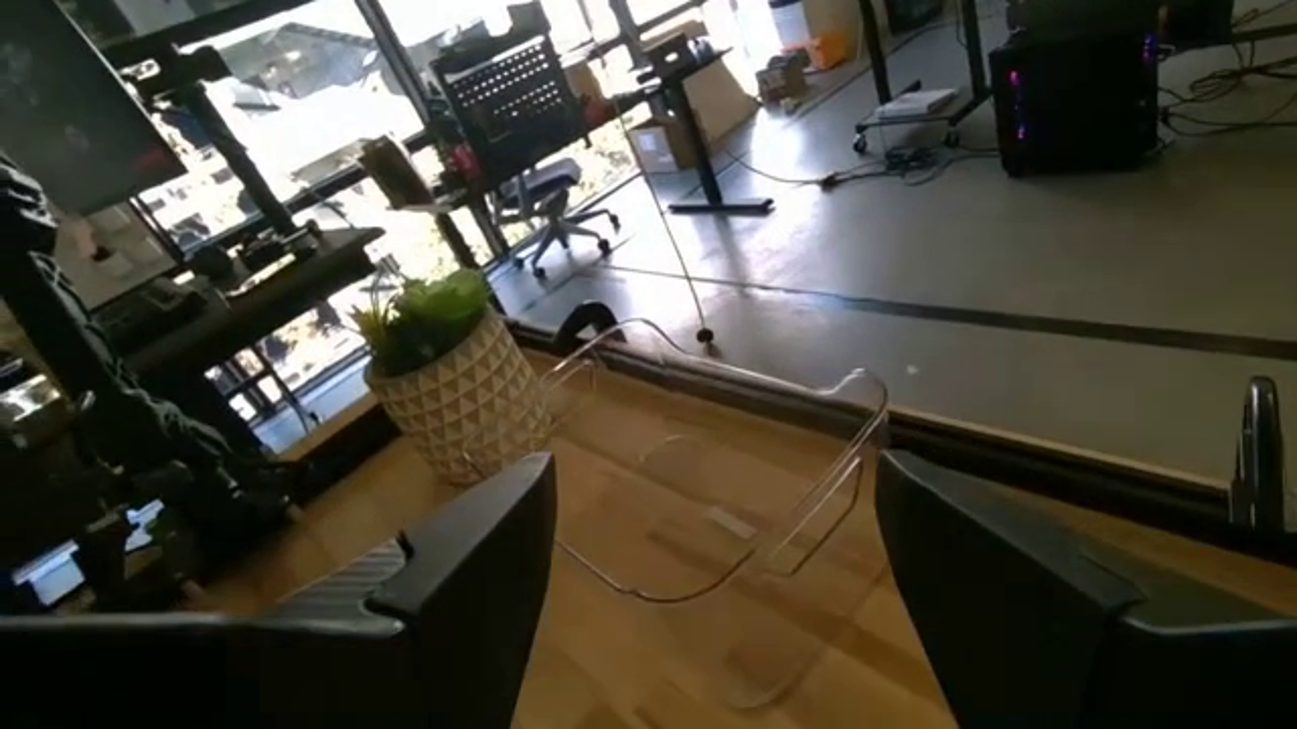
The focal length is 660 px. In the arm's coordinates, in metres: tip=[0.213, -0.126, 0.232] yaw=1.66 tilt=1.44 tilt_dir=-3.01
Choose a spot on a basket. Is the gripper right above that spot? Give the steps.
Basket: at (760, 505)
Where the gripper would land: below the picture
Offset right in the picture ≈ -0.029 m
Offset up in the picture ≈ 0.266 m
Picture right, in the arm's axes = (cos(yaw), sin(yaw)) = (cos(1.66), sin(1.66)) = (-0.089, 0.996)
Picture up, in the arm's axes = (-sin(yaw), cos(yaw)) = (-0.996, -0.089)
Move = offset right * picture right + offset up * picture up = -0.029 * (-0.089, 0.996) + 0.266 * (-0.996, -0.089) = (-0.262, -0.053) m
New position = tip + move = (0.213, -0.126) + (-0.262, -0.053) = (-0.049, -0.179) m
Length of the move = sqrt((-0.262)^2 + (-0.053)^2) = 0.267 m
Lined up (within 0.02 m)? 0.267 >= 0.02, so no
